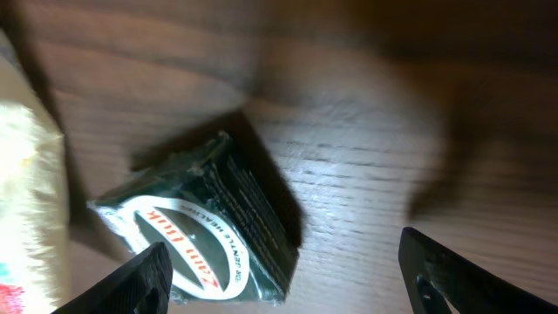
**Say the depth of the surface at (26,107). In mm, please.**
From where the picture was taken, the surface at (26,107) is about 112mm away.

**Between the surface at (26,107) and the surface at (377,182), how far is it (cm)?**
The actual distance between the surface at (377,182) and the surface at (26,107) is close to 13.9cm.

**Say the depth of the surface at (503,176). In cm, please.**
The camera sees the surface at (503,176) at a depth of 8.5cm.

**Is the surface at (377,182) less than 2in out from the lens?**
No

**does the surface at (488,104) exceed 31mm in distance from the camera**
Yes

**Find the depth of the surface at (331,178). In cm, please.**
The surface at (331,178) sits 10.2cm from the camera.

